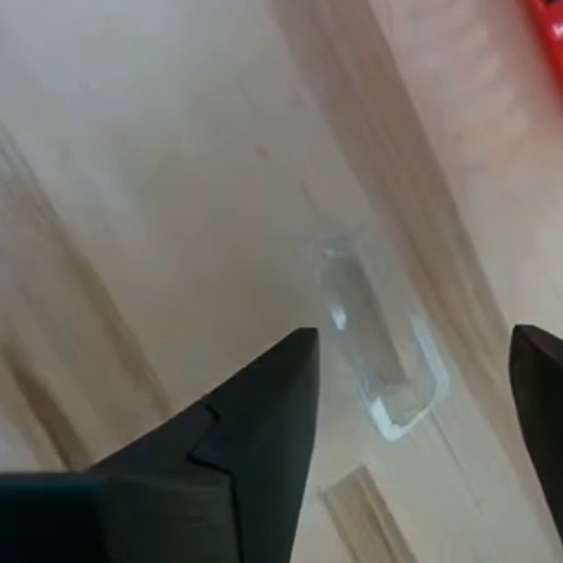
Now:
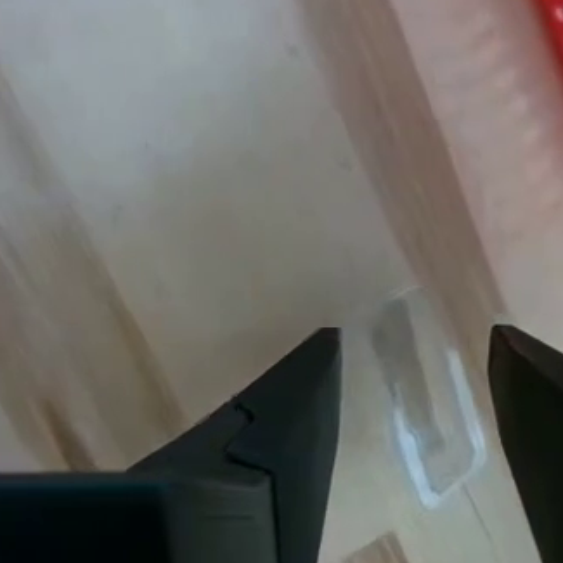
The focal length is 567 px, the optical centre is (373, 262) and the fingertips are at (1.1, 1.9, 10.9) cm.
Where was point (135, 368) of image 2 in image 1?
[93, 310]
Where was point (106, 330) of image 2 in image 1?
[61, 274]
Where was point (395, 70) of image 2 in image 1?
out of view
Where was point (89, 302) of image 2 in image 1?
[41, 246]
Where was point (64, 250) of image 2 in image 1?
[14, 196]
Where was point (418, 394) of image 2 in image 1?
[376, 331]
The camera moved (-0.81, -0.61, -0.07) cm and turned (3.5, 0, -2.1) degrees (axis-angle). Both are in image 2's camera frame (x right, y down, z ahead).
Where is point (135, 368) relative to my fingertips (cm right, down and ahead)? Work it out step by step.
Same point in image 1: (93, 310)
Lens distortion: small
Without the rotation = (93, 310) rotated by (-3.5, 0, 2.1) degrees = (89, 335)
Parallax in x = 89 - 135 = -46 px
Pixels from centre = 89 - 373 = -284 px
Depth = (focal length * move right - pixels from centre * move ahead) / parallax = (567 * (-0.81) - (-284) * (-0.07)) / (-46) = (-459.27 - 19.88) / (-46) = -479.15 / (-46) = 10.4 cm
Right of the camera = (x - centre x) * depth / focal length = (135 - 373) * 10.4 / 567 = -4.4 cm
Down from the camera = (y - centre y) * depth / focal length = (368 - 262) * 10.4 / 567 = 1.9 cm
Offset = (right, down, depth) - fingertips = (-4.4, 1.9, 10.4) - (1.1, 1.9, 10.9) = (-5.5, 0.0, -0.5) cm
Is that point where the fingertips would close? no
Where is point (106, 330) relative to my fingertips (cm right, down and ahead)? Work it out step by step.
Same point in image 1: (61, 274)
Lens distortion: small
Without the rotation = (61, 274) rotated by (-3.5, 0, 2.1) degrees = (59, 297)
Parallax in x = 59 - 106 = -47 px
Pixels from centre = 59 - 373 = -314 px
Depth = (focal length * move right - pixels from centre * move ahead) / parallax = (567 * (-0.81) - (-314) * (-0.07)) / (-47) = (-459.27 - 21.98) / (-47) = -481.25 / (-47) = 10.2 cm
Right of the camera = (x - centre x) * depth / focal length = (106 - 373) * 10.2 / 567 = -4.8 cm
Down from the camera = (y - centre y) * depth / focal length = (330 - 262) * 10.2 / 567 = 1.2 cm
Offset = (right, down, depth) - fingertips = (-4.8, 1.2, 10.2) - (1.1, 1.9, 10.9) = (-5.9, -0.7, -0.7) cm
Is that point where the fingertips would close? no
